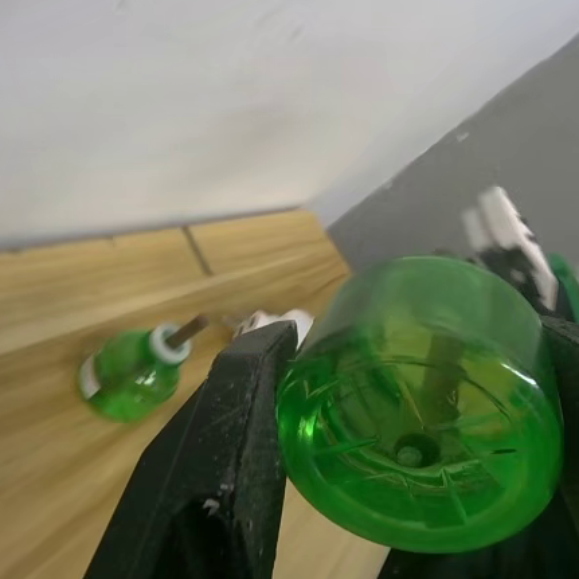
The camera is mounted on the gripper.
Q: How wide should I open the fingers to get around the green liquid bottle @ (x=422, y=403)? Give it in meters.
A: roughly 0.041 meters
Q: What's the distance to the green liquid bottle @ (x=422, y=403) from the camera position? Give it in meters.
A: roughly 0.077 meters
